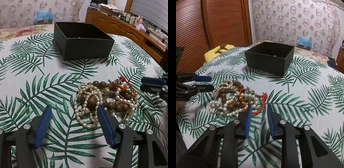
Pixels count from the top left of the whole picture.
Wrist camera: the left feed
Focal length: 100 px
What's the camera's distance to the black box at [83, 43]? 8 in
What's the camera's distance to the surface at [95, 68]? 9 in
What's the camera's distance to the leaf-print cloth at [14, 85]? 6 in
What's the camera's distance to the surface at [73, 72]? 8 in
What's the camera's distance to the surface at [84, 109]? 6 in
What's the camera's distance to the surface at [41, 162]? 3 in
